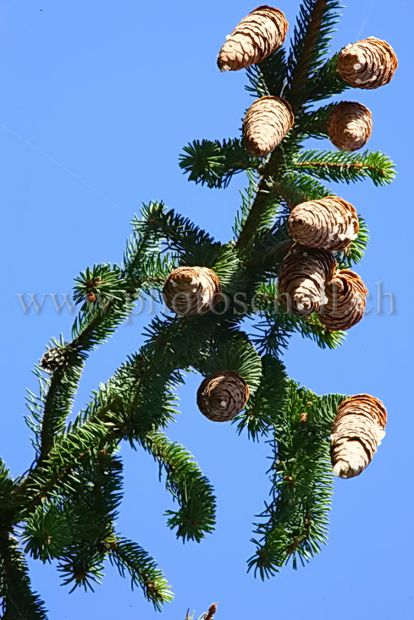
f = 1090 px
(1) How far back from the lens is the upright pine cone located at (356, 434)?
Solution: 35.1 inches or so.
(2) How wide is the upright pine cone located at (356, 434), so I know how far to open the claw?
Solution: It measures about 1.6 inches.
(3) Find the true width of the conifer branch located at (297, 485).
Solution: I'd estimate 2.1 inches.
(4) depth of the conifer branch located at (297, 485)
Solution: Around 37.5 inches.
